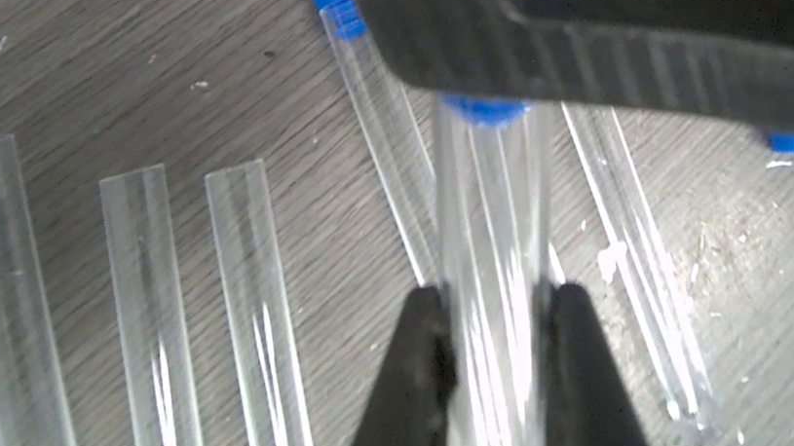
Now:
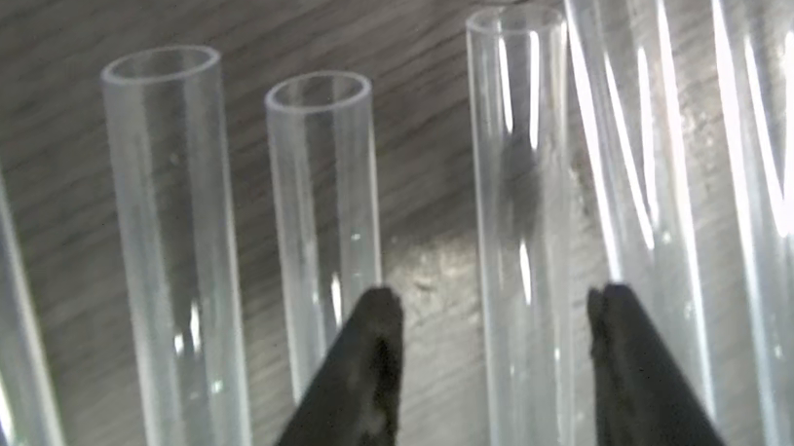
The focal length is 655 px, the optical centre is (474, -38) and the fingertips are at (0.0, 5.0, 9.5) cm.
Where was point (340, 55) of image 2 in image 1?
[235, 154]
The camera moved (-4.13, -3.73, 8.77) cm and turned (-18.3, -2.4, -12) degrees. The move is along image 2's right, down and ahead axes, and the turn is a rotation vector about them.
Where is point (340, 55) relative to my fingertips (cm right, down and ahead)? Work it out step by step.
Match in image 1: (235, 154)
Lens distortion: small, but non-square pixels can throw off triangulation
Depth ≈ 10.4 cm
Right of the camera = (x - centre x) × depth / focal length = (340 - 474) × 10.4 / 655 = -2.1 cm
Down from the camera = (y - centre y) × depth / focal length = (55 - (-38)) × 10.4 / 655 = 1.5 cm
From the fingertips = (right, down, depth) - fingertips = (-2.1, 1.5, 10.4) - (0.0, 5.0, 9.5) = (-2.1, -3.5, 0.9) cm
Between the fingers? no
